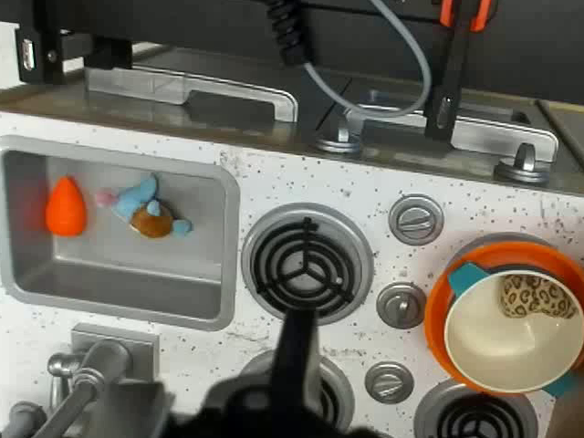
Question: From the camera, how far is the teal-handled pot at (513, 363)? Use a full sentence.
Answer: Measured from the camera, the teal-handled pot at (513, 363) is 62.4 centimetres away.

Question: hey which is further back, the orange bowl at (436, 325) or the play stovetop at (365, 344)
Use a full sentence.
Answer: Between the orange bowl at (436, 325) and the play stovetop at (365, 344), the more distant from the lens is the play stovetop.

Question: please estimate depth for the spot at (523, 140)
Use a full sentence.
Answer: In camera coordinates, the spot at (523, 140) has a depth of 67.7 centimetres.

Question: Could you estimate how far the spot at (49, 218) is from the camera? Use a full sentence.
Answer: The image puts the spot at (49, 218) at a depth of 79.3 centimetres.

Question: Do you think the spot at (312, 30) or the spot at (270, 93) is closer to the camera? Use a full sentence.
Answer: Checking the spot at (312, 30) against the spot at (270, 93), the one with less depth is the spot at (312, 30).

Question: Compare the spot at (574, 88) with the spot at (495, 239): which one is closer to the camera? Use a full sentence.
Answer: Measured from the camera, the closer of the spot at (574, 88) and the spot at (495, 239) is the spot at (574, 88).

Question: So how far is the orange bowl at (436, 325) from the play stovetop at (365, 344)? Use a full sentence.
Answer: Measured point to point, the orange bowl at (436, 325) and the play stovetop at (365, 344) are 11.4 centimetres apart.

